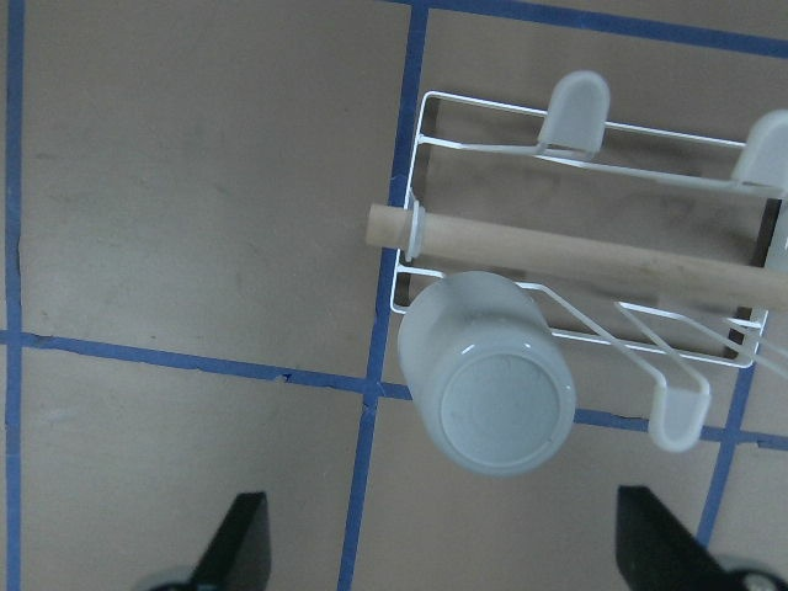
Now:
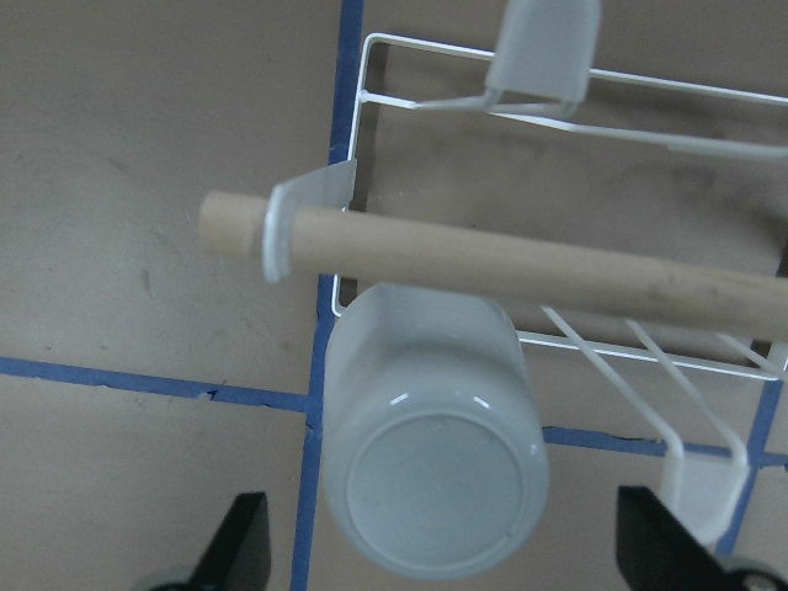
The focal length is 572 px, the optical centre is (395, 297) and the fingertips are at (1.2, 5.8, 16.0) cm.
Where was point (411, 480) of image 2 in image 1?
[484, 401]
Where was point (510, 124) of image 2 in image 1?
[537, 162]
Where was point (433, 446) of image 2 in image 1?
[499, 377]
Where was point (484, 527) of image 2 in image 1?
[532, 435]
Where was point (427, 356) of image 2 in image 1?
[492, 319]
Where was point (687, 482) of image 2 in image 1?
[669, 405]
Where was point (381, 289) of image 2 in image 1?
[447, 281]
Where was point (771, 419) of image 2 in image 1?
[745, 401]
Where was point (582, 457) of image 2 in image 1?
[591, 432]
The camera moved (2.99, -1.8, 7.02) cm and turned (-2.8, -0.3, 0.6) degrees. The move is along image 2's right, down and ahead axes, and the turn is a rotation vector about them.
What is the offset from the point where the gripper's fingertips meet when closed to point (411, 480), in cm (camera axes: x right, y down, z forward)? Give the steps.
Same point in image 1: (484, 401)
Lens distortion: small
With the camera's turn undone = (484, 401) rotated by (2.8, 0.3, -0.6) degrees = (487, 371)
Disparity in y = 371 - 480 = -109 px
Pixels from centre = 371 - 297 = 74 px
Depth = (focal length * move down - pixels from centre * move ahead) / disparity = (572 * (-1.8) - 74 * 7.02) / (-109) = (-1029.6 - 519.48) / (-109) = -1549.08 / (-109) = 14.2 cm
Right of the camera = (x - centre x) * depth / focal length = (411 - 395) * 14.2 / 572 = 0.4 cm
Down from the camera = (y - centre y) * depth / focal length = (480 - 297) * 14.2 / 572 = 4.5 cm
From the fingertips = (right, down, depth) - fingertips = (0.4, 4.5, 14.2) - (1.2, 5.8, 16.0) = (-0.8, -1.3, -1.8) cm
Is that point where the fingertips would close? maybe
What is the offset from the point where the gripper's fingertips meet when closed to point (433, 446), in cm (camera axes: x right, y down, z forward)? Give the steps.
Same point in image 1: (499, 377)
Lens distortion: small
With the camera's turn undone = (499, 377) rotated by (2.8, 0.3, -0.6) degrees = (502, 348)
Disparity in y = 348 - 446 = -98 px
Pixels from centre = 348 - 297 = 51 px
Depth = (focal length * move down - pixels from centre * move ahead) / disparity = (572 * (-1.8) - 51 * 7.02) / (-98) = (-1029.6 - 358.02) / (-98) = -1387.62 / (-98) = 14.2 cm
Right of the camera = (x - centre x) * depth / focal length = (433 - 395) * 14.2 / 572 = 0.9 cm
Down from the camera = (y - centre y) * depth / focal length = (446 - 297) * 14.2 / 572 = 3.7 cm
From the fingertips = (right, down, depth) - fingertips = (0.9, 3.7, 14.2) - (1.2, 5.8, 16.0) = (-0.3, -2.1, -1.8) cm
Is that point where the fingertips would close? no
